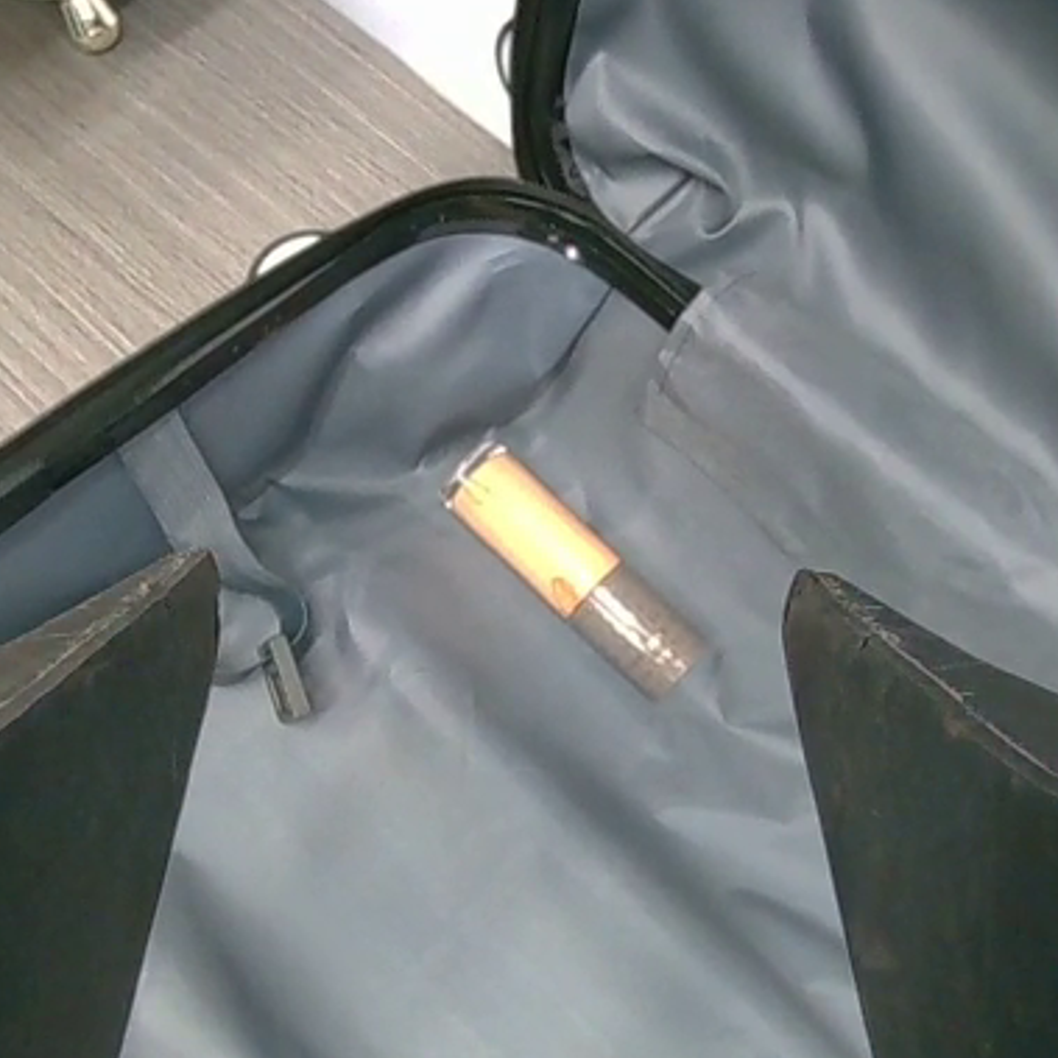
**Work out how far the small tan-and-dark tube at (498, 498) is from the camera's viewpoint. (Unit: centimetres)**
About 41.9 centimetres from the camera.

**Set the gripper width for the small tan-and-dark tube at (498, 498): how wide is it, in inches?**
roughly 1.2 inches

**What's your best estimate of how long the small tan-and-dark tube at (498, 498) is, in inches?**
Looks like 4.5 inches.

